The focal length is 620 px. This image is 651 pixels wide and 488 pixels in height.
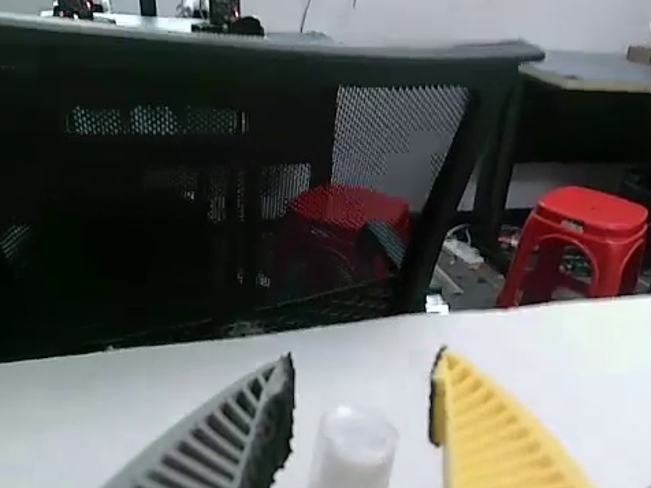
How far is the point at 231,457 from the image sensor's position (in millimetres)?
96

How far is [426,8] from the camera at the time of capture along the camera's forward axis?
2.053 meters

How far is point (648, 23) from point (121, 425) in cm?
241.8

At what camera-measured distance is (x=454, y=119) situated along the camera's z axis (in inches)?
22.53

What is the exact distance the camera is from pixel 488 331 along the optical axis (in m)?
0.421

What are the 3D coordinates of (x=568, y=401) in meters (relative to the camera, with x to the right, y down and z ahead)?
(0.143, 0.092, 0.360)

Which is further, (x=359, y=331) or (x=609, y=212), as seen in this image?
(x=609, y=212)

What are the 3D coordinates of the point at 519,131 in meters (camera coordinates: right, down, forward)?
(0.637, -0.369, 2.017)

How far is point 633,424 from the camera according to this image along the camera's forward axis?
0.344 meters

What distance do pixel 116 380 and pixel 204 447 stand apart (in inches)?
12.05

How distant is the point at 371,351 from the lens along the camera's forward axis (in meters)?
0.402

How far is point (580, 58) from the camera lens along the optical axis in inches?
79.11

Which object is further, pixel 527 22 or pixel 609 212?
pixel 527 22

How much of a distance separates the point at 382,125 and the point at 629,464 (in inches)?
13.48

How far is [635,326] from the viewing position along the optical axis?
42.7 cm

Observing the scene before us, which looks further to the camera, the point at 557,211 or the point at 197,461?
the point at 557,211

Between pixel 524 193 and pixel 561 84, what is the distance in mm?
457

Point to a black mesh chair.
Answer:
(220,174)
